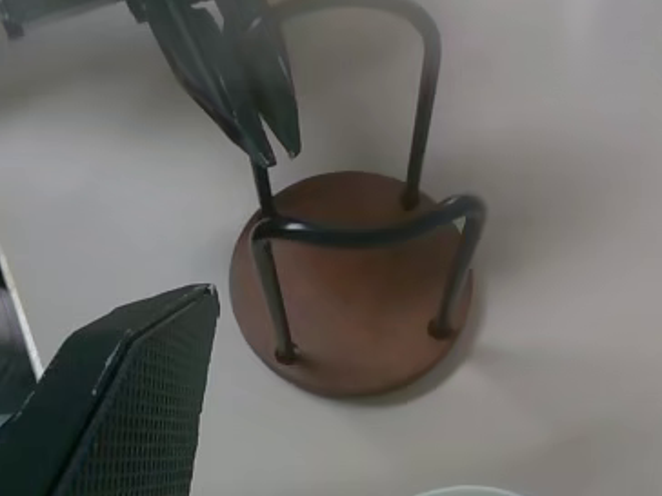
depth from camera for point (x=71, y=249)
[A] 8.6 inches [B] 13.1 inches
B
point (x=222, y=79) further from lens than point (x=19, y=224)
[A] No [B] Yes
A
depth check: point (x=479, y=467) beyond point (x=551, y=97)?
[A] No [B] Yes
A
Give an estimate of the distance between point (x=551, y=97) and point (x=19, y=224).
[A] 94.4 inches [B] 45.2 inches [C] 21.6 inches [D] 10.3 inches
D
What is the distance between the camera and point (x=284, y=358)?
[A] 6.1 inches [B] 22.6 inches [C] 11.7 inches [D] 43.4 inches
C
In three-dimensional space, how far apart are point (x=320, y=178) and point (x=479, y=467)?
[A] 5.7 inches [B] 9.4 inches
A
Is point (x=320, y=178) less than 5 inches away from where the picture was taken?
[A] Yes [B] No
B
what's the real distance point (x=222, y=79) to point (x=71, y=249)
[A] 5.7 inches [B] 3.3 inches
A
